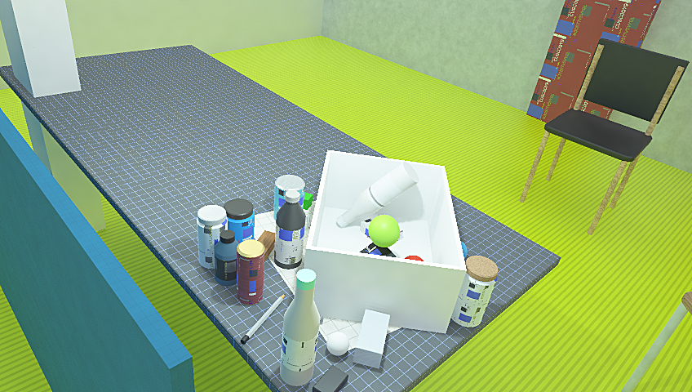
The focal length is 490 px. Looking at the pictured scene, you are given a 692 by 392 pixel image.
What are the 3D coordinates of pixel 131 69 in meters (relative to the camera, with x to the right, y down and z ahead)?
(-0.872, -0.513, 1.989)

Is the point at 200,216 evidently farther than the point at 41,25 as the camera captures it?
No

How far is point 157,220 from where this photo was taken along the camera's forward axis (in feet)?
3.91

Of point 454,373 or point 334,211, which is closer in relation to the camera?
point 334,211

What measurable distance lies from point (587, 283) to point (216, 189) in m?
1.72

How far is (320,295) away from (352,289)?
6.5cm

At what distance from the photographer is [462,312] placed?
99.5 cm

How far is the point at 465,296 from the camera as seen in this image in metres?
0.97

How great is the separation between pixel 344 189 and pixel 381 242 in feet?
0.91

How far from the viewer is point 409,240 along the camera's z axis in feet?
4.07

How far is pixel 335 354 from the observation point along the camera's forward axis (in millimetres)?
898

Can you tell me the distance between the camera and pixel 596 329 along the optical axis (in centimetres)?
194.8

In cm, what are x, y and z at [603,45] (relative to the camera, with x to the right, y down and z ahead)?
(133.5, -78.1, 253.3)

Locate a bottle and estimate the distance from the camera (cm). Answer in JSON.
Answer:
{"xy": [226, 259], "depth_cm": 99.4}

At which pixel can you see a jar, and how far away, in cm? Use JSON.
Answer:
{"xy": [475, 291], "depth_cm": 95.7}

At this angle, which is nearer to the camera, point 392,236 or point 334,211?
point 392,236

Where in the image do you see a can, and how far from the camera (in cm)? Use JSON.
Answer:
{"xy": [250, 272], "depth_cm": 94.4}

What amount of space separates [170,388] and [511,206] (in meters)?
2.49

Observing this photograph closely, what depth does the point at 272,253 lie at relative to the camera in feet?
3.73

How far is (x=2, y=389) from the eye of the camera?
1444mm
